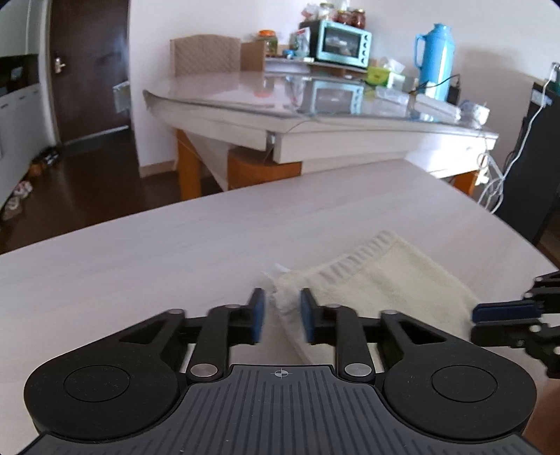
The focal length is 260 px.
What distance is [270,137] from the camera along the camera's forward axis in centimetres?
30.6

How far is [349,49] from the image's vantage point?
1.469 metres

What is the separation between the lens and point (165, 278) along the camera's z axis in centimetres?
20.0

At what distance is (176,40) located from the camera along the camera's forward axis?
108.7 cm

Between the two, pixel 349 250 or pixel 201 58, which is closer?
pixel 349 250

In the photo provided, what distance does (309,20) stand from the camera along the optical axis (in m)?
1.395

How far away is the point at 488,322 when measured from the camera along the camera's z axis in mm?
127

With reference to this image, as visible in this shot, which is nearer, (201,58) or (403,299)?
(403,299)

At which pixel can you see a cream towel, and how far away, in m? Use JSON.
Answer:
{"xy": [385, 290], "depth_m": 0.189}

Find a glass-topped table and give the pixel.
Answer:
(315, 112)

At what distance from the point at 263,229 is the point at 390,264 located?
128 millimetres

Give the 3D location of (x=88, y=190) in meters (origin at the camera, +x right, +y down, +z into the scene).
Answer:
(-1.397, -0.297, 1.514)

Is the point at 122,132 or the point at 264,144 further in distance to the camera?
the point at 122,132

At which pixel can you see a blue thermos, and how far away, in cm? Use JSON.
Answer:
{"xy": [436, 59], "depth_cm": 69.4}

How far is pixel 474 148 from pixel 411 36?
1167 mm

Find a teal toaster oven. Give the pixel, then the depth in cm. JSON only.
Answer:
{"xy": [343, 43], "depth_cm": 143.1}

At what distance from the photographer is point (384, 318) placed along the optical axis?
91mm

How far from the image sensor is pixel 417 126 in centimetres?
40.5

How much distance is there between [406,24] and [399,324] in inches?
75.18

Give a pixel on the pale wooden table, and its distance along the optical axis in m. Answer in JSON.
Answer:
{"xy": [139, 273], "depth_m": 0.201}

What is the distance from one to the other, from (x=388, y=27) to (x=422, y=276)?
6.233 ft

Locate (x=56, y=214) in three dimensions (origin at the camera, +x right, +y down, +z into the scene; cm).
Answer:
(-149.6, -11.3, 126.8)
